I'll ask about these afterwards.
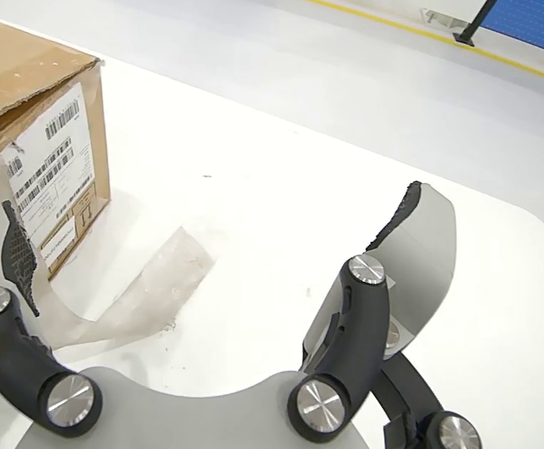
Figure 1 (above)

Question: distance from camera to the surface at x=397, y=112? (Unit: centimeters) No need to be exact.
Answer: Roughly 180 centimeters.

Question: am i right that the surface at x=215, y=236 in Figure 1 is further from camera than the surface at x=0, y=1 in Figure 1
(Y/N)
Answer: N.

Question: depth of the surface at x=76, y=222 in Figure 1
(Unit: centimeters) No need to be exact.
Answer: Roughly 27 centimeters.

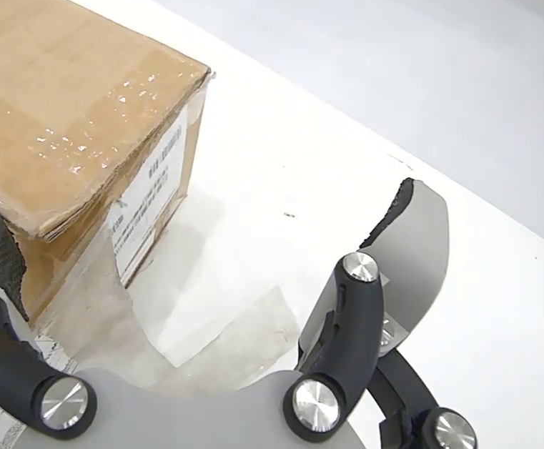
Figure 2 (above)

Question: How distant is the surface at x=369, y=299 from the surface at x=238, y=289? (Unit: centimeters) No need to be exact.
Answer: Roughly 22 centimeters.

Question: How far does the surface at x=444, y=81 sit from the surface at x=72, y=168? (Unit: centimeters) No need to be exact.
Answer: Roughly 167 centimeters.

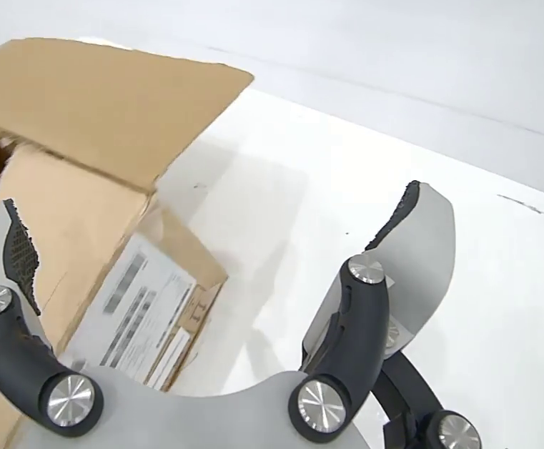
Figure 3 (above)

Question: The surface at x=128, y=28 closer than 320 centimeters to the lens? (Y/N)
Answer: Y.

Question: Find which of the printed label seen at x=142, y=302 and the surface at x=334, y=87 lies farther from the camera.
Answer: The surface at x=334, y=87.

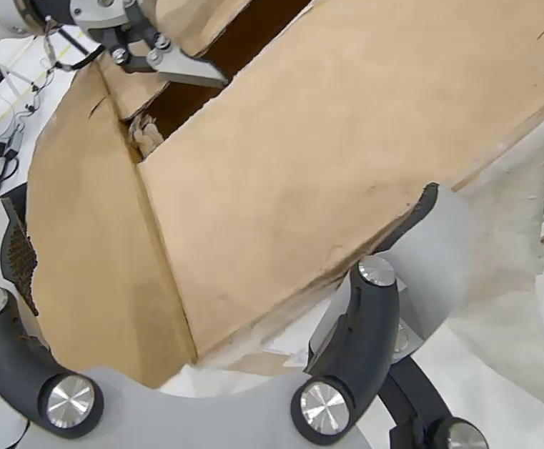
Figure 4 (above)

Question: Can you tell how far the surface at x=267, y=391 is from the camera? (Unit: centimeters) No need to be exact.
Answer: Roughly 7 centimeters.

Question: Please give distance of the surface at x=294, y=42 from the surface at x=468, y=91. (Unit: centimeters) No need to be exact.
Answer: Roughly 9 centimeters.

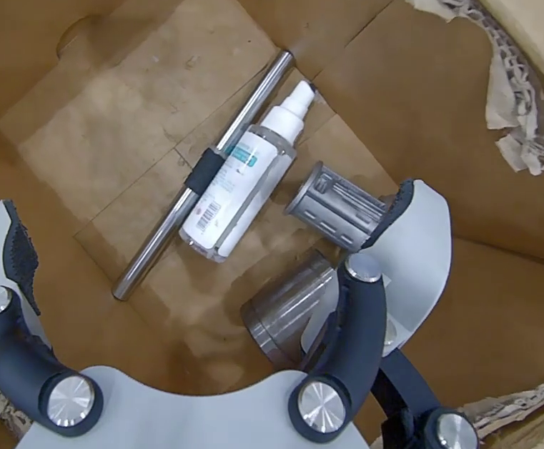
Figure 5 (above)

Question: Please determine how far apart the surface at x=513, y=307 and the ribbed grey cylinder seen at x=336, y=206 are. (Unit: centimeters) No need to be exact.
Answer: Roughly 10 centimeters.

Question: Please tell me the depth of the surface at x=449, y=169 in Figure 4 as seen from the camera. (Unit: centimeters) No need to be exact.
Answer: Roughly 12 centimeters.

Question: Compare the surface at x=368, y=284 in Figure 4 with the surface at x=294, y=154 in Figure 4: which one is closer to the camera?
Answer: The surface at x=368, y=284 in Figure 4.

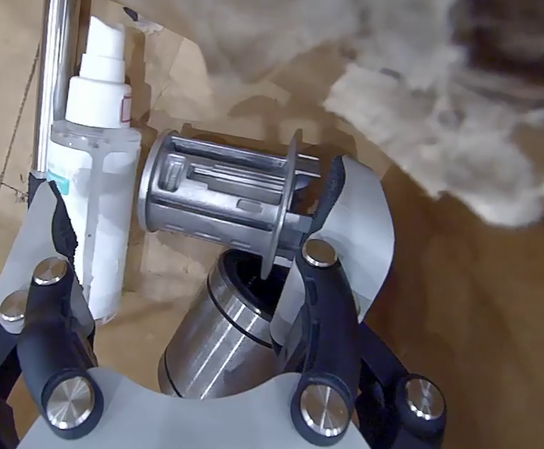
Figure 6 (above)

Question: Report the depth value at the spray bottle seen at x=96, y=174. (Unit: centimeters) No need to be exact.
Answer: Roughly 13 centimeters.

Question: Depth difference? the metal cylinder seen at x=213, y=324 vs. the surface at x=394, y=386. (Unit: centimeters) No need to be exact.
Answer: Roughly 7 centimeters.

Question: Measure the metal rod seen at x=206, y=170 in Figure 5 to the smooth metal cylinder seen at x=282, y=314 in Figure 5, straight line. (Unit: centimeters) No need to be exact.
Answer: Roughly 11 centimeters.

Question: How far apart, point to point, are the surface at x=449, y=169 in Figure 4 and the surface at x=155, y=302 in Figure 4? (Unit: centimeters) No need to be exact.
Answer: Roughly 13 centimeters.

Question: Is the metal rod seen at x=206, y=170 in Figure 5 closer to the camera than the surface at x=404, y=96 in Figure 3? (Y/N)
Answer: Y.

